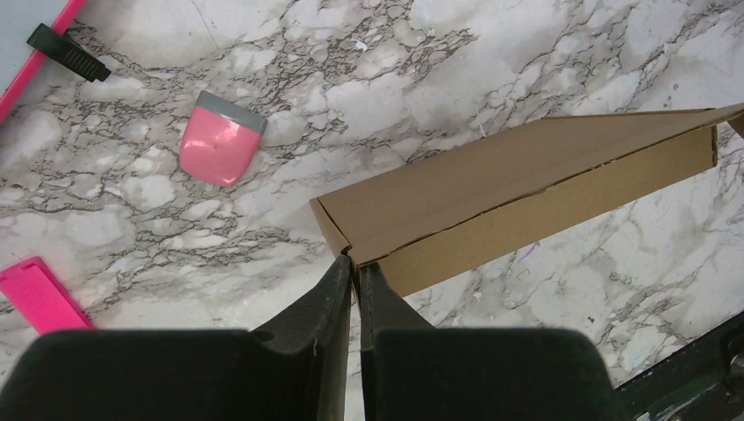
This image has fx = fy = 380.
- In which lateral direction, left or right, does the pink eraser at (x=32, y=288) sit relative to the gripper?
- left
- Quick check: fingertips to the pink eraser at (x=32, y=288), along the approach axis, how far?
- around 3.6 centimetres
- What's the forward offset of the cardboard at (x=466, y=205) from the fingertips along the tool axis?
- around 3.1 centimetres
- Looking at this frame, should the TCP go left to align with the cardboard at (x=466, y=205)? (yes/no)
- no
